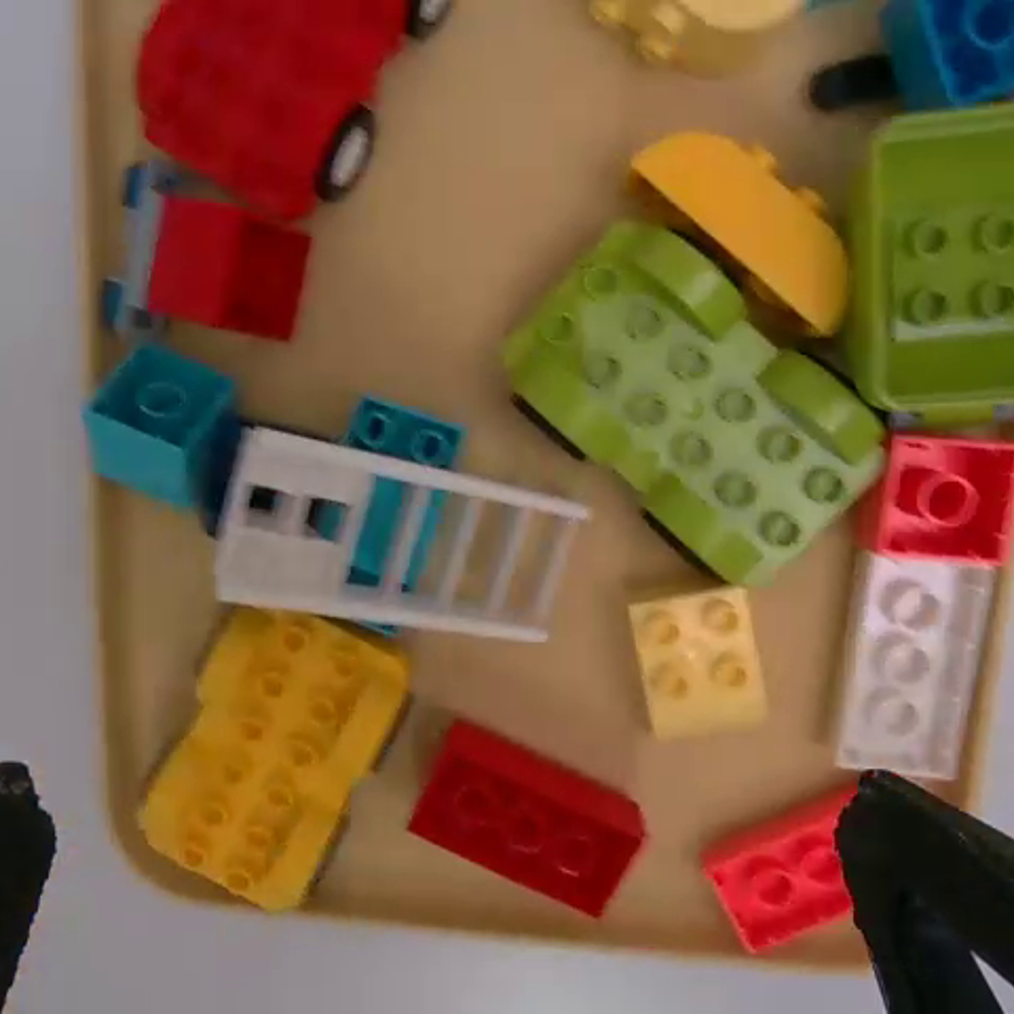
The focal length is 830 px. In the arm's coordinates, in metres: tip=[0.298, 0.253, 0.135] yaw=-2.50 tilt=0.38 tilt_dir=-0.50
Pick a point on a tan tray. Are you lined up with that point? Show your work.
Tan tray: at (514, 117)
Going straight down, the gripper lands at: (526, 569)
Gap right in the picture ≈ -0.003 m
Gap up in the picture ≈ 0.131 m
Picture right, in the arm's axes = (cos(yaw), sin(yaw)) = (cos(-2.50), sin(-2.50)) = (-0.801, -0.598)
Picture up, in the arm's axes = (-sin(yaw), cos(yaw)) = (0.598, -0.801)
Move = gap right * picture right + gap up * picture up = -0.003 * (-0.801, -0.598) + 0.131 * (0.598, -0.801) = (0.081, -0.103) m
New position = tip + move = (0.298, 0.253) + (0.081, -0.103) = (0.379, 0.150) m
Length of the move = sqrt(0.081^2 + (-0.103)^2) = 0.131 m
Lined up (within 0.02 m)? 0.131 >= 0.02, so no
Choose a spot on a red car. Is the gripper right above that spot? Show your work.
Red car: at (256, 89)
Going straight down, the gripper lands at: (526, 569)
Gap right in the picture ≈ -0.070 m
Gap up in the picture ≈ 0.133 m
Picture right, in the arm's axes = (cos(yaw), sin(yaw)) = (cos(-2.50), sin(-2.50)) = (-0.801, -0.598)
Picture up, in the arm's axes = (-sin(yaw), cos(yaw)) = (0.598, -0.801)
Move = gap right * picture right + gap up * picture up = -0.070 * (-0.801, -0.598) + 0.133 * (0.598, -0.801) = (0.136, -0.065) m
New position = tip + move = (0.298, 0.253) + (0.136, -0.065) = (0.434, 0.188) m
Length of the move = sqrt(0.136^2 + (-0.065)^2) = 0.151 m
Lined up (within 0.02 m)? 0.151 >= 0.02, so no
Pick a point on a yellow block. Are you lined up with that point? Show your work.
Yellow block: at (693, 639)
Going straight down, the gripper lands at: (526, 569)
Gap right in the picture ≈ 0.049 m
Gap up in the picture ≈ -0.017 m
Picture right, in the arm's axes = (cos(yaw), sin(yaw)) = (cos(-2.50), sin(-2.50)) = (-0.801, -0.598)
Picture up, in the arm's axes = (-sin(yaw), cos(yaw)) = (0.598, -0.801)
Move = gap right * picture right + gap up * picture up = 0.049 * (-0.801, -0.598) + (-0.017) * (0.598, -0.801) = (-0.049, -0.016) m
New position = tip + move = (0.298, 0.253) + (-0.049, -0.016) = (0.249, 0.237) m
Length of the move = sqrt((-0.049)^2 + (-0.016)^2) = 0.052 m
Lined up (within 0.02 m)? 0.052 >= 0.02, so no
